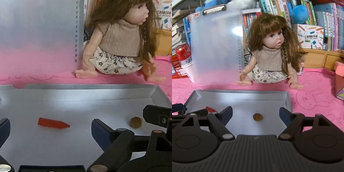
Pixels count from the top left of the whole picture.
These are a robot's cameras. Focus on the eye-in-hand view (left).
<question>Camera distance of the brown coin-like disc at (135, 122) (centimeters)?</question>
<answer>26 cm</answer>
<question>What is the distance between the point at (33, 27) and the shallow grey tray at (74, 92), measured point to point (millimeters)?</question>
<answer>156 mm</answer>
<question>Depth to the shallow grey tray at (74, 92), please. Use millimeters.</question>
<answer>272 mm</answer>
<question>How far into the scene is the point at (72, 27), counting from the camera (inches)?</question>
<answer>13 in</answer>
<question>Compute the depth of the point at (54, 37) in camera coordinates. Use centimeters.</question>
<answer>32 cm</answer>
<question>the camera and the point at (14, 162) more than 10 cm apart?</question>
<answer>yes</answer>
